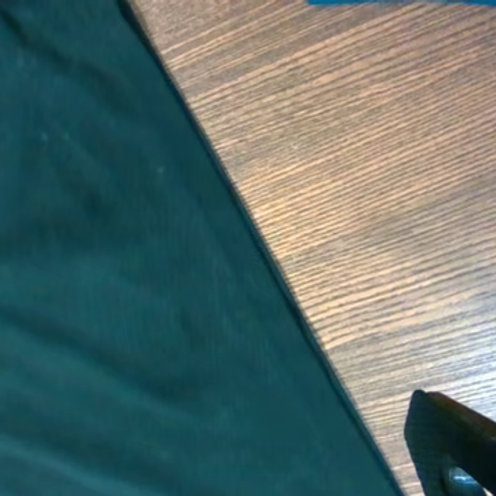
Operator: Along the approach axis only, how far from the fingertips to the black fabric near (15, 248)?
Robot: 0.156 meters
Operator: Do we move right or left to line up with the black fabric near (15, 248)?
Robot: left
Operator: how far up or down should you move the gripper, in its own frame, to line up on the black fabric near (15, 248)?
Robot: down: 0.034 meters
